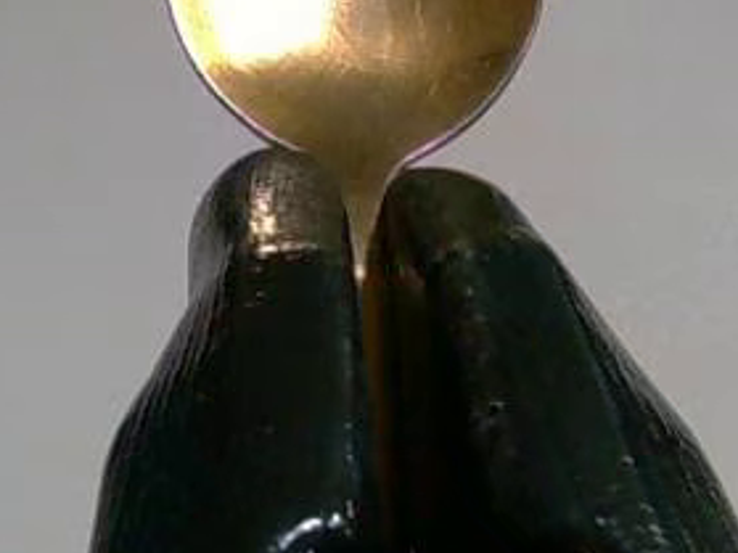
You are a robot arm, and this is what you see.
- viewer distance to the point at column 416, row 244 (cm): 8.6
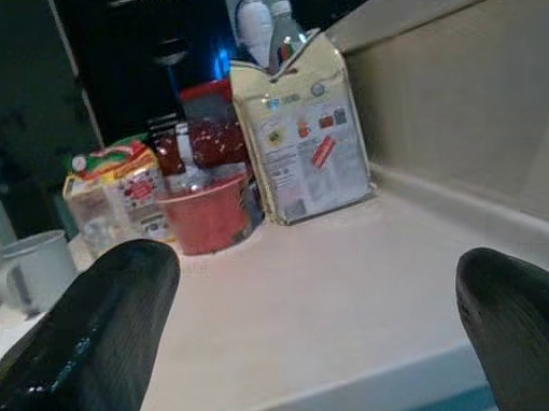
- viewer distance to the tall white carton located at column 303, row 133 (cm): 56.0
